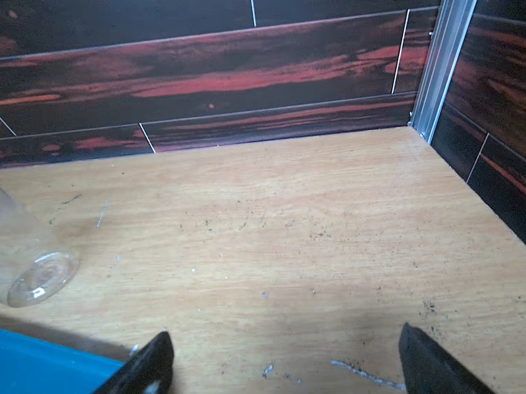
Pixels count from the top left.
jaw alignment to the blue tray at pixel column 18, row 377: 200 millimetres to the left, then 99 millimetres down
forward gap from fingertips along the tool axis to the blue tray: 42 millimetres
